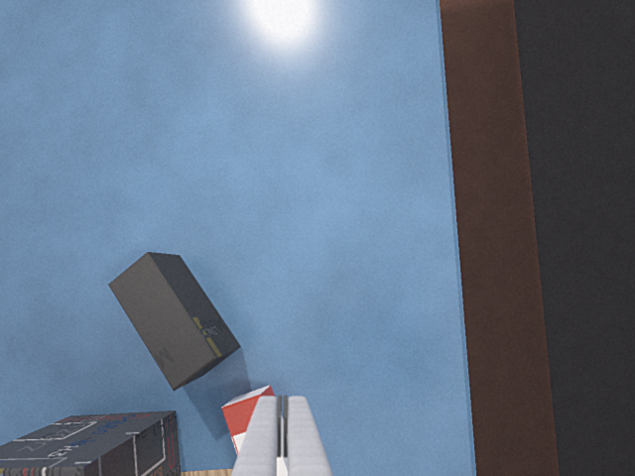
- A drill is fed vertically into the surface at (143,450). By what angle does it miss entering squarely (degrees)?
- Approximately 90 degrees
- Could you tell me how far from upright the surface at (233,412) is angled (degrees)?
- Approximately 89 degrees
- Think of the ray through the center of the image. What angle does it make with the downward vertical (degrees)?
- Approximately 11 degrees
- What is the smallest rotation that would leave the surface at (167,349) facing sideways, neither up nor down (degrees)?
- Approximately 90 degrees
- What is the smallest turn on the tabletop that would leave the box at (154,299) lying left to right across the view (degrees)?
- Approximately 53 degrees
